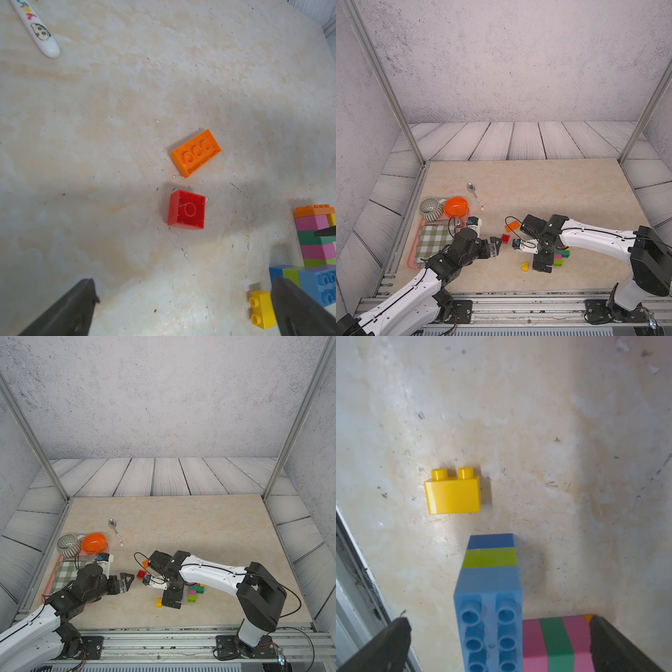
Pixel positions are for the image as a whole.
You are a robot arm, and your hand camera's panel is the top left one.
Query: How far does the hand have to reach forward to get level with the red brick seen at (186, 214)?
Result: Estimated 84 millimeters.
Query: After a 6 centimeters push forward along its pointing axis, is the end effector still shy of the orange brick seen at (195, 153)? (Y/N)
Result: Y.
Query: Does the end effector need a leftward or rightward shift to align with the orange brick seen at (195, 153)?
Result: right
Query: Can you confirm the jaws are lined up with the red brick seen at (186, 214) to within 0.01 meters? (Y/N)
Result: N.
